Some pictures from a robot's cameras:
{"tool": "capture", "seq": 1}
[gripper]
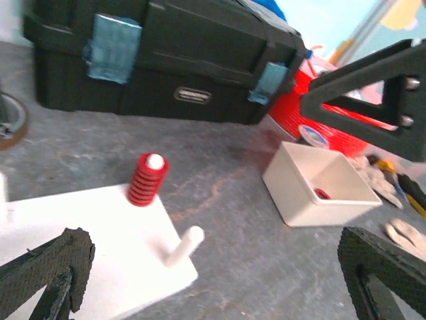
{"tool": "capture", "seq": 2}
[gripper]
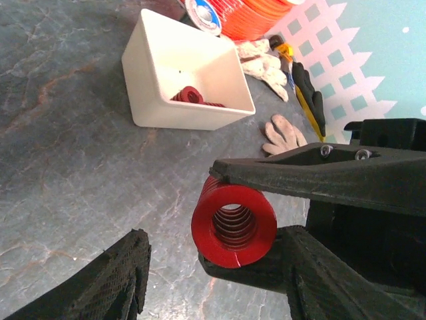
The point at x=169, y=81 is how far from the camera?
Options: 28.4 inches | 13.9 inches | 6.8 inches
13.9 inches
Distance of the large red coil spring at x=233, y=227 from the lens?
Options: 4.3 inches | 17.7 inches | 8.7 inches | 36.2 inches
4.3 inches
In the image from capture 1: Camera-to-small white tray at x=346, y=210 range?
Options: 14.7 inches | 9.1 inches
14.7 inches
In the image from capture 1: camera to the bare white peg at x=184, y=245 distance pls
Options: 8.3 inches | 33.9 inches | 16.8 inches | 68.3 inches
8.3 inches
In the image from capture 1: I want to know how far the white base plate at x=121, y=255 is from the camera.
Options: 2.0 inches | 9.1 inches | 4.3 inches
9.1 inches
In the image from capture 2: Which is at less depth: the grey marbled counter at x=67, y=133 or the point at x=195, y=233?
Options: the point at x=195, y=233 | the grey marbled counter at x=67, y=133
the point at x=195, y=233
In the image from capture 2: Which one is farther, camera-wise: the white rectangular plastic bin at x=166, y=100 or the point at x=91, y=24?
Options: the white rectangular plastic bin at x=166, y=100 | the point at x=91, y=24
the point at x=91, y=24
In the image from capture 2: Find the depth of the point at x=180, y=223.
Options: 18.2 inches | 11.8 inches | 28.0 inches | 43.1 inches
11.8 inches
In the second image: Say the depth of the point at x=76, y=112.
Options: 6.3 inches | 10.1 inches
10.1 inches
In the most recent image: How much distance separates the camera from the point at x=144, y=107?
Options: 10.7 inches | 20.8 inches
10.7 inches
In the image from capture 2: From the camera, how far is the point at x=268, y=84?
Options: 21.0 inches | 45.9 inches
21.0 inches
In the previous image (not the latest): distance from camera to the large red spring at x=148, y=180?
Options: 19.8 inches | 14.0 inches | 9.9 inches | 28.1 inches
9.9 inches
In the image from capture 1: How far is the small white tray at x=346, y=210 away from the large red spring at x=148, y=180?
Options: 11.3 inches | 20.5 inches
11.3 inches
